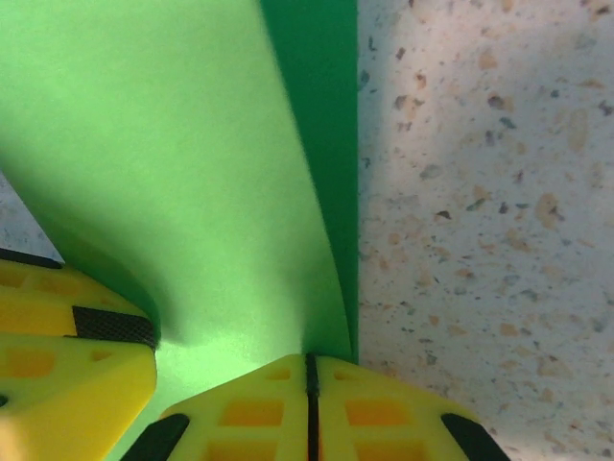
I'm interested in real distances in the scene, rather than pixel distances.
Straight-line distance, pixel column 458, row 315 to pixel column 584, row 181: 32 mm.
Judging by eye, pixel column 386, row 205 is 73 mm from the camera.
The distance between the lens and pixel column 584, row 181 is 58 mm.
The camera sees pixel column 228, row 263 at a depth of 93 mm.
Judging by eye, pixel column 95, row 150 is 101 mm from the camera.
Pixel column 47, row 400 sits 72 mm from the camera.
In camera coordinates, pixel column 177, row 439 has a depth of 57 mm.
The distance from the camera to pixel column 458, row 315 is 73 mm.
